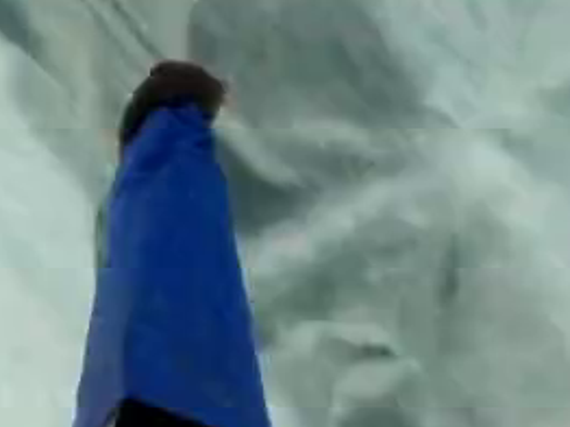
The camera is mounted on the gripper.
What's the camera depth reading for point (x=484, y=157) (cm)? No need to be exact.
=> 20 centimetres
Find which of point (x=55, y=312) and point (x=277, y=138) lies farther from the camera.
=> Point (x=55, y=312)
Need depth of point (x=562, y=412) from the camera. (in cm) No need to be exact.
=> 20 centimetres
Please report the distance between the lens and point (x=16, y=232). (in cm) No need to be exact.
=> 25 centimetres
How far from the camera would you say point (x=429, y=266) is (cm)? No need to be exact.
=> 20 centimetres
